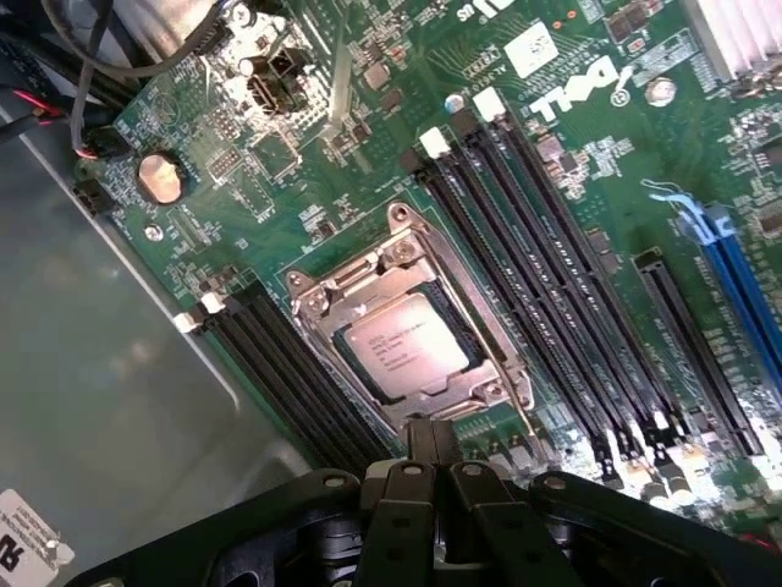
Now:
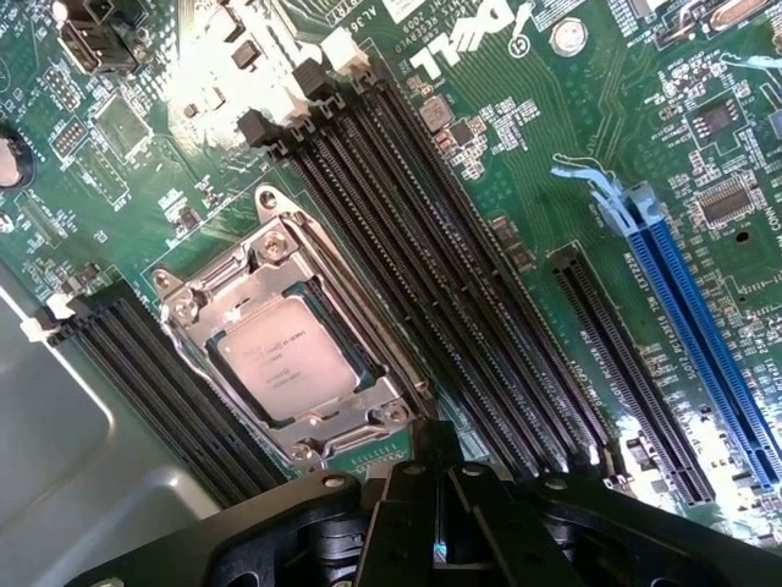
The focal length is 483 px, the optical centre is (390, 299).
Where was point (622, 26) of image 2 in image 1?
[703, 84]
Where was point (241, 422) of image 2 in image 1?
[351, 401]
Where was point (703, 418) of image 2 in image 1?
[754, 389]
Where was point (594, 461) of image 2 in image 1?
[662, 426]
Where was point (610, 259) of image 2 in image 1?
[683, 261]
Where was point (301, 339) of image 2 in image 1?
[420, 329]
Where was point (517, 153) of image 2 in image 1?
[613, 179]
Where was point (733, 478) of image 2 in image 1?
[777, 438]
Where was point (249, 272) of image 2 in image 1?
[379, 273]
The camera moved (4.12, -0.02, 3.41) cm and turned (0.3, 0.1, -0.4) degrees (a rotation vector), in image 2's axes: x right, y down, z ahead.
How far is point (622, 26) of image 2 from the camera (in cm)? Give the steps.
Same point in image 1: (703, 84)
Lens distortion: small
Without the rotation = (703, 84) rotated by (-0.3, -0.1, 0.4) degrees = (703, 89)
Parallax in x = 703 - 622 = 81 px
Pixels from centre = 703 - 390 = 313 px
Depth = (focal length · move right - pixels from centre · move ahead) / parallax = (483 · 4.12 - 313 · 3.41) / 81 = (1989.96 - 1067.33) / 81 = 922.63 / 81 = 11.4 cm
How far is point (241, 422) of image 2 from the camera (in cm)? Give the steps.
Same point in image 1: (351, 401)
Lens distortion: small
Without the rotation = (351, 401) rotated by (-0.3, -0.1, 0.4) degrees = (349, 403)
Parallax in x = 349 - 241 = 108 px
Pixels from centre = 349 - 390 = -41 px
Depth = (focal length · move right - pixels from centre · move ahead) / parallax = (483 · 4.12 - (-41) · 3.41) / 108 = (1989.96 - (-139.81)) / 108 = 2129.77 / 108 = 19.7 cm
